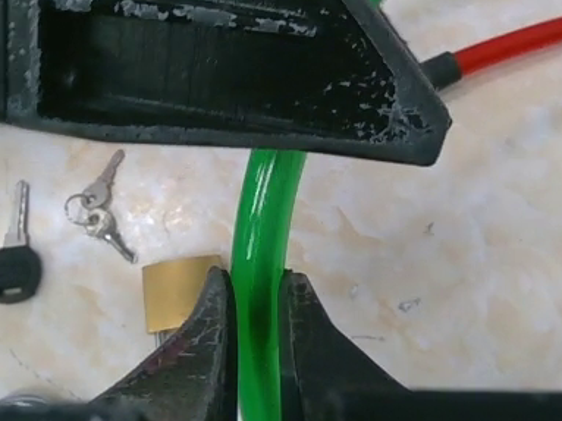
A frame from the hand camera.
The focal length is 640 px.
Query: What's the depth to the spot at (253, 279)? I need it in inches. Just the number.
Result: 5.4
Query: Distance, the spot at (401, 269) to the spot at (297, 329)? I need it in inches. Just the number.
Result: 7.8
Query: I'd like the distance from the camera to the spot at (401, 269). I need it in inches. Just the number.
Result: 11.6
